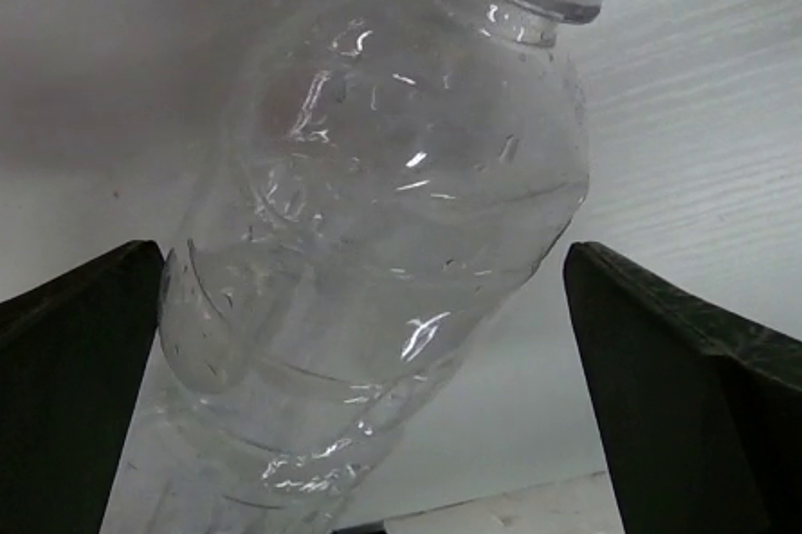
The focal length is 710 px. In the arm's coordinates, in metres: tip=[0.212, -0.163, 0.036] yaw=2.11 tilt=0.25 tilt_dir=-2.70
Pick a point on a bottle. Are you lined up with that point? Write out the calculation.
Bottle: at (402, 175)
Spot straight below the gripper: (361, 254)
Offset right in the image ≈ 0.009 m
Offset up in the image ≈ 0.020 m
Image right, in the arm's axes = (cos(yaw), sin(yaw)) = (cos(2.11), sin(2.11)) = (-0.513, 0.858)
Image up, in the arm's axes = (-sin(yaw), cos(yaw)) = (-0.858, -0.513)
Move = offset right · image right + offset up · image up = 0.009 · (-0.513, 0.858) + 0.020 · (-0.858, -0.513) = (-0.022, -0.003) m
Goal = tip + move = (0.212, -0.163) + (-0.022, -0.003) = (0.190, -0.166) m
Distance to move = √((-0.022)² + (-0.003)²) = 0.022 m
Lined up (within 0.02 m)? 0.022 ≥ 0.02, so no
